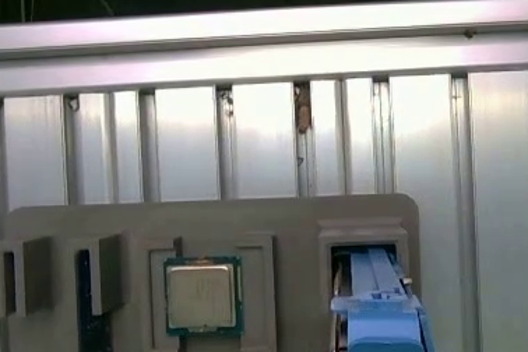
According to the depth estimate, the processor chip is 26.0 cm from the camera.
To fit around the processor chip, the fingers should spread 3.5 cm.
